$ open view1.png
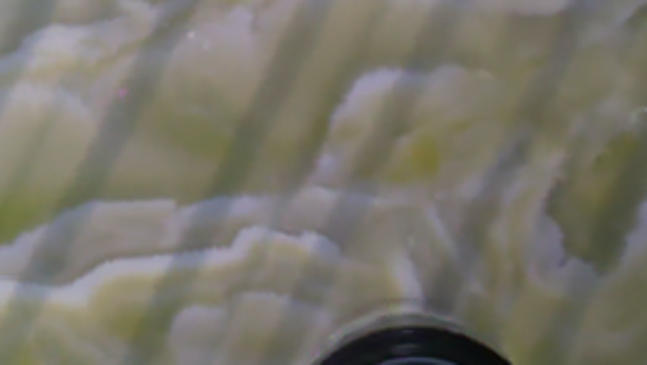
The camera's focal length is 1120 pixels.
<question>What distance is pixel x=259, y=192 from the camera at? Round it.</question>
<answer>14 in.</answer>
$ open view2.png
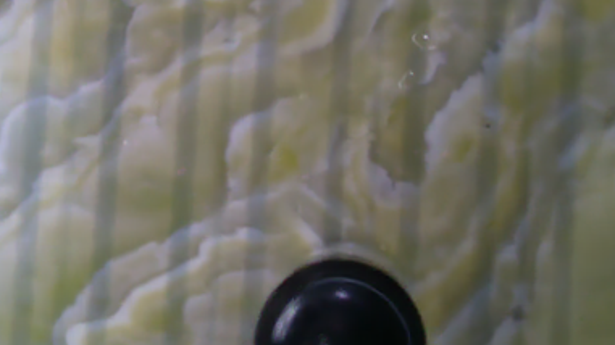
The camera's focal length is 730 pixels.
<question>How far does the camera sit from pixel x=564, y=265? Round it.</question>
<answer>15 in.</answer>
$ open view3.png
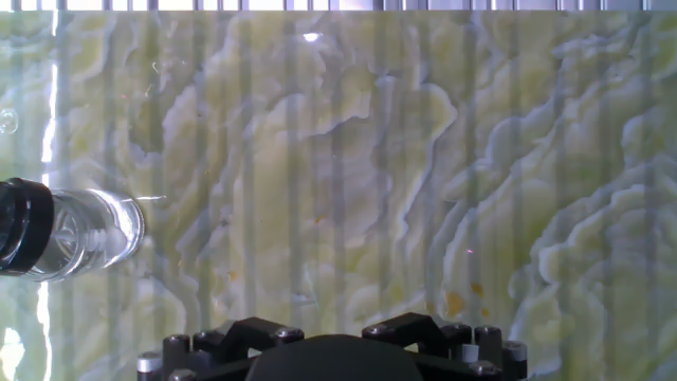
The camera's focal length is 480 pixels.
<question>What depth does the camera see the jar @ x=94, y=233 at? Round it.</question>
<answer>14 in.</answer>
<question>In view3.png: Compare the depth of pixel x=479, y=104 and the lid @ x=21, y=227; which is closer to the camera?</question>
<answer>The lid @ x=21, y=227.</answer>
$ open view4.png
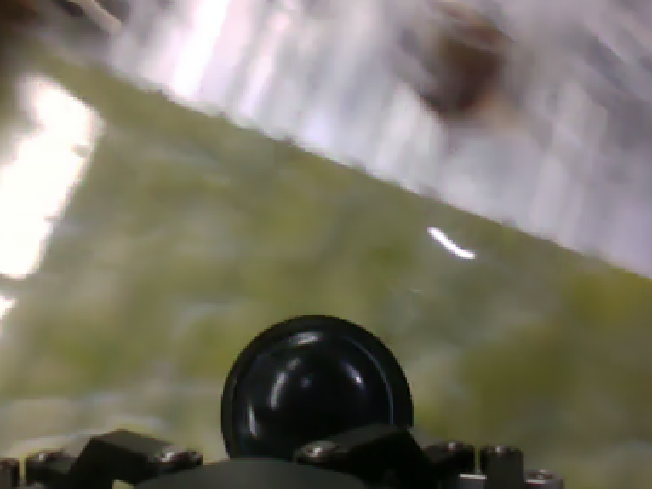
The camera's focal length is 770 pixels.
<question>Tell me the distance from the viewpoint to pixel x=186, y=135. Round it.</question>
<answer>16 in.</answer>
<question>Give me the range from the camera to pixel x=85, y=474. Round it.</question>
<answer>6 in.</answer>
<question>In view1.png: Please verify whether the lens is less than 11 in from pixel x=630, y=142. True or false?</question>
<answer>False.</answer>
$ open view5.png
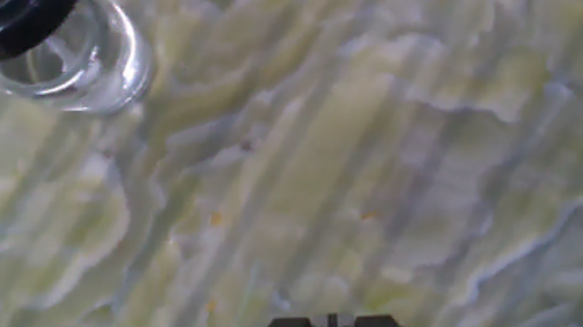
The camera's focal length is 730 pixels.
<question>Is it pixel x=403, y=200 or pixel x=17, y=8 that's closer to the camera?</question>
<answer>Pixel x=17, y=8.</answer>
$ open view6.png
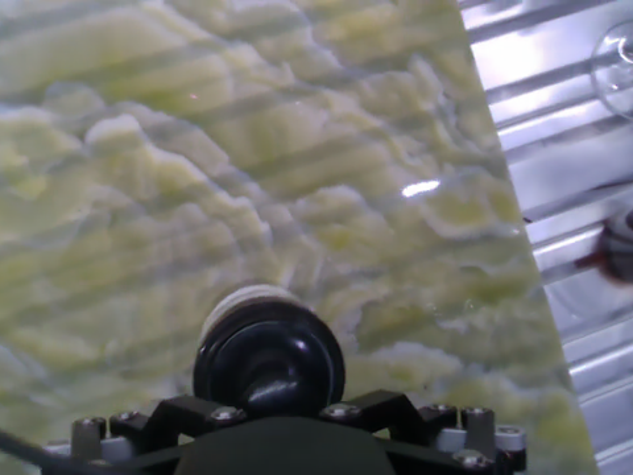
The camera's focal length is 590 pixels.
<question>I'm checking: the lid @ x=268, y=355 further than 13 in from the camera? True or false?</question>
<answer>False.</answer>
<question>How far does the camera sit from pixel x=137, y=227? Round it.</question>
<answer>14 in.</answer>
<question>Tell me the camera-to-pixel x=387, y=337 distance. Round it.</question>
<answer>15 in.</answer>
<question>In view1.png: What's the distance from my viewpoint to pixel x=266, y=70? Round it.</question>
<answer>15 in.</answer>
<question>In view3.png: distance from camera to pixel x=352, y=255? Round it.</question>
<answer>17 in.</answer>
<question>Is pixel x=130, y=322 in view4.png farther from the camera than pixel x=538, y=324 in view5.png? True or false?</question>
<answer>False.</answer>
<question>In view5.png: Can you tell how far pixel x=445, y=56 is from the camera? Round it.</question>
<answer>17 in.</answer>
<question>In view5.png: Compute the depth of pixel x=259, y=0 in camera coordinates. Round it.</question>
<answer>17 in.</answer>
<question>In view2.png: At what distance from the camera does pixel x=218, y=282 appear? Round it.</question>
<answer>15 in.</answer>
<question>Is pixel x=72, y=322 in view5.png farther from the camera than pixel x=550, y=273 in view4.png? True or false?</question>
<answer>True.</answer>
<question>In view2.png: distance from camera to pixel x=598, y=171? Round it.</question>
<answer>15 in.</answer>
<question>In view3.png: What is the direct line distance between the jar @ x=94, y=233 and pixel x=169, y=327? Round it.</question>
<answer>5 in.</answer>
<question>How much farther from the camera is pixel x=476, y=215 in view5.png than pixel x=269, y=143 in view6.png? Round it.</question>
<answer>3 in.</answer>
